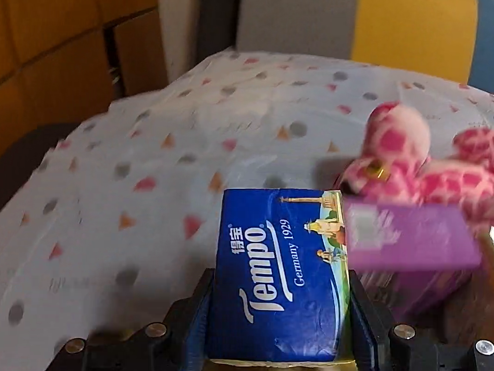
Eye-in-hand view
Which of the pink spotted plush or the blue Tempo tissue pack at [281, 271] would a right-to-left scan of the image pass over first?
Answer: the pink spotted plush
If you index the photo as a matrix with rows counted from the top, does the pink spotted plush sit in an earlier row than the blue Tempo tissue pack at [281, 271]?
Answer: yes
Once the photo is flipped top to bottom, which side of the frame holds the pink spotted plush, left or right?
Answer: right
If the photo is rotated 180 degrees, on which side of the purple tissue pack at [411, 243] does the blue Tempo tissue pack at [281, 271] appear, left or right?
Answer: right
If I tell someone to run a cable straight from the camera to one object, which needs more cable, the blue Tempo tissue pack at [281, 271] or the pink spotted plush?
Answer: the pink spotted plush
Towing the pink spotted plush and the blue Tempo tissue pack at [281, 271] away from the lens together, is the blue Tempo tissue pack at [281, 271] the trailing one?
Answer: yes
